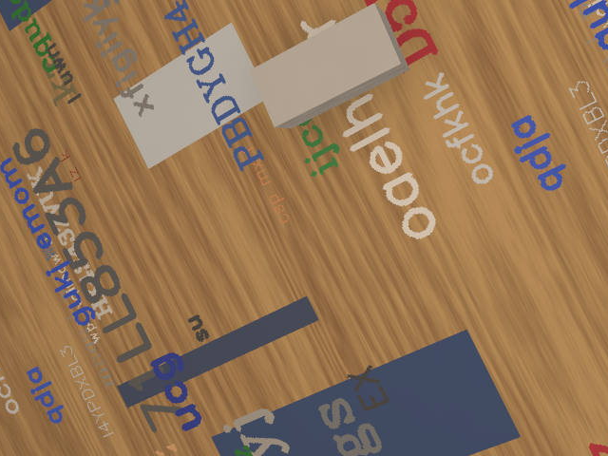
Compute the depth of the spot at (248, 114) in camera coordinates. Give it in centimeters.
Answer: 39.4 centimetres.
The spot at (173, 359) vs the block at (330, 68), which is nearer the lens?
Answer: The block at (330, 68).
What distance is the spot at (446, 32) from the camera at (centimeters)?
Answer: 35.2 centimetres.
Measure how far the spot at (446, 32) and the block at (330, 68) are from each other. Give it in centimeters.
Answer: 6.8 centimetres.
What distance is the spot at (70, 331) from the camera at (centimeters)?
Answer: 45.4 centimetres.
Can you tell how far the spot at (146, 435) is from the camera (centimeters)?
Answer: 44.6 centimetres.
